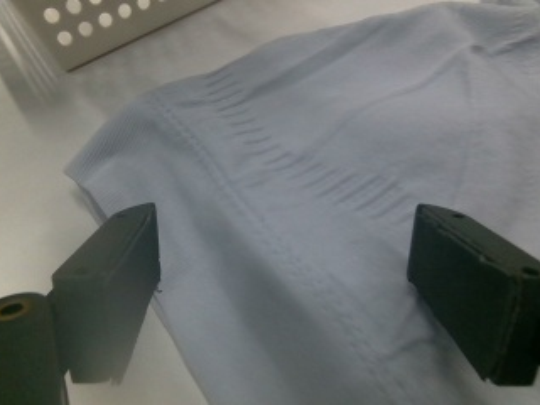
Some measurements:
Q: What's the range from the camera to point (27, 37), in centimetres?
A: Around 29.0cm.
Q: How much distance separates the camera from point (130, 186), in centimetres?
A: About 17.9cm from the camera.
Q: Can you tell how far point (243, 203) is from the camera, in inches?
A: That's 6.4in.
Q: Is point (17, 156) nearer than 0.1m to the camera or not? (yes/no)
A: No
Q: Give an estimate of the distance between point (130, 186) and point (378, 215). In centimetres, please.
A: My estimate is 11.8cm.
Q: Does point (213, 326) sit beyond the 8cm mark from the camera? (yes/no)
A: Yes
